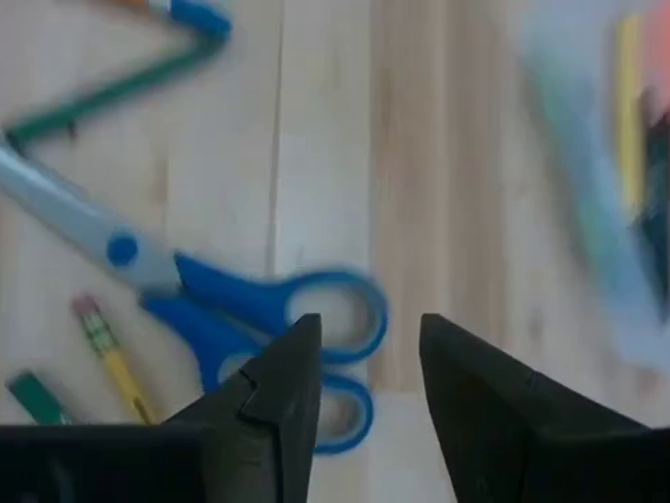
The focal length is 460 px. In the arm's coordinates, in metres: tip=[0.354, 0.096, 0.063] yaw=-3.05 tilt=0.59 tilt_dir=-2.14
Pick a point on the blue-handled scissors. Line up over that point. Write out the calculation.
Blue-handled scissors: pixel (247, 298)
Where the gripper would land: (278, 318)
Offset right in the image ≈ -0.014 m
Offset up in the image ≈ 0.007 m
Image right, in the arm's axes = (cos(yaw), sin(yaw)) = (cos(-3.05), sin(-3.05)) = (-0.996, -0.091)
Image up, in the arm's axes = (-sin(yaw), cos(yaw)) = (0.091, -0.996)
Move = offset right × image right + offset up × image up = -0.014 × (-0.996, -0.091) + 0.007 × (0.091, -0.996) = (0.015, -0.006) m
Target = tip + move = (0.354, 0.096) + (0.015, -0.006) = (0.369, 0.090) m
Length of the move = √(0.015² + (-0.006)²) = 0.016 m
Lined up before moving (within 0.02 m)? 0.016 < 0.02, so yes
